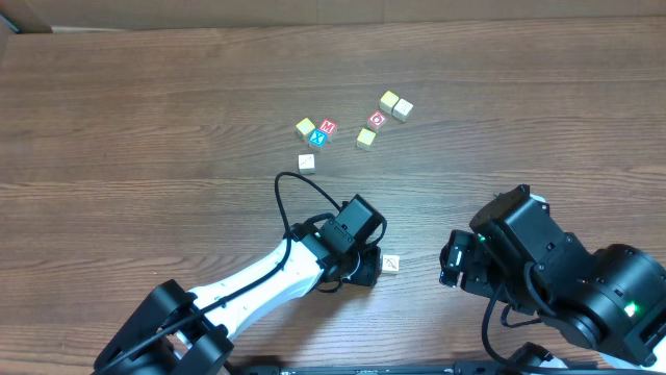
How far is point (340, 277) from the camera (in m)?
0.737
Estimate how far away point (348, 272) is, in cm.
72.6
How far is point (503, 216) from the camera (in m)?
0.417
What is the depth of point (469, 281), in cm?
53.3
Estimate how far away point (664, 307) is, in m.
0.362
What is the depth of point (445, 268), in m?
0.557
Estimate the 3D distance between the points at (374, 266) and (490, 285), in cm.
25.0
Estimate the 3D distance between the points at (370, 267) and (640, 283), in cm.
43.8
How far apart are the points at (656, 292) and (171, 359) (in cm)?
42.6
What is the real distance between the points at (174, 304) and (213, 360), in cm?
6.4
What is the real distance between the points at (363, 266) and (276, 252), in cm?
23.9
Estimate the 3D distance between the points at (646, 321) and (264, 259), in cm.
36.7
